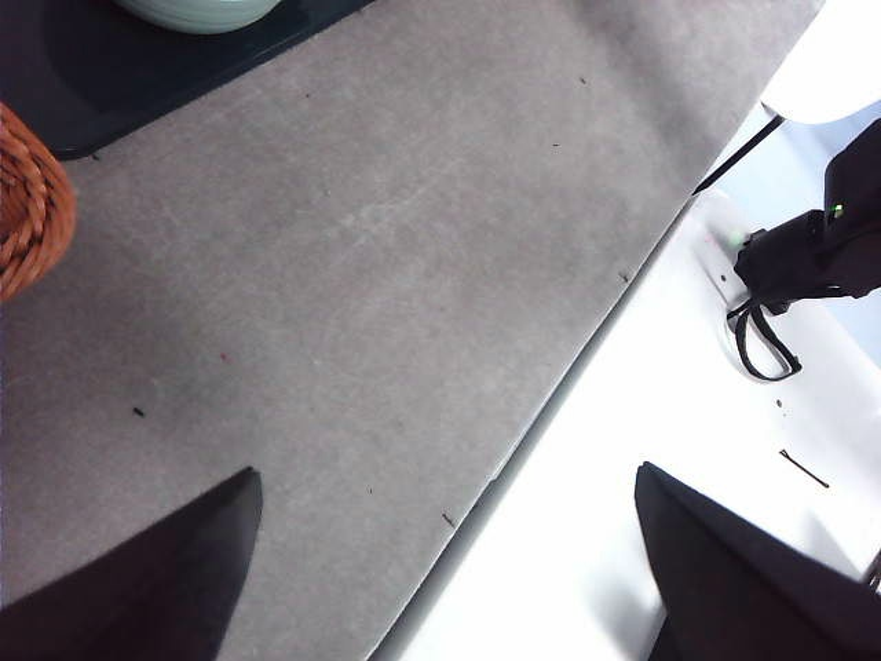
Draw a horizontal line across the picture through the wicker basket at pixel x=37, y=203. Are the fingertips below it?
Yes
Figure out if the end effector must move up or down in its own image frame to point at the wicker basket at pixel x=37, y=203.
Up
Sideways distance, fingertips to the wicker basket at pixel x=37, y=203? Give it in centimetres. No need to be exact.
15cm to the left
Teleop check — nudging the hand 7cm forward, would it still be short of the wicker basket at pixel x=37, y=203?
Yes
